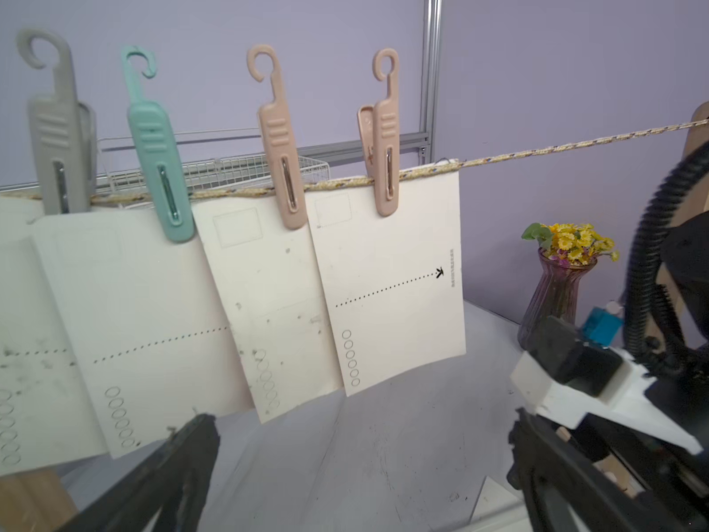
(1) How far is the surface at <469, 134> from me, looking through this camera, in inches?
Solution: About 29 inches.
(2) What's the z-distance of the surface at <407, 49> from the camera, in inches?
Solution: About 27 inches.
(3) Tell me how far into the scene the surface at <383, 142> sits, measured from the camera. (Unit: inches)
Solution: About 6 inches.
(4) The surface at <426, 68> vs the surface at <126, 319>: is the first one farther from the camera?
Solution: Yes.
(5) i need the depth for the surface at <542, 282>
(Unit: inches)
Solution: About 23 inches.
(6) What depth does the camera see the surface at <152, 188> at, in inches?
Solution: About 5 inches.
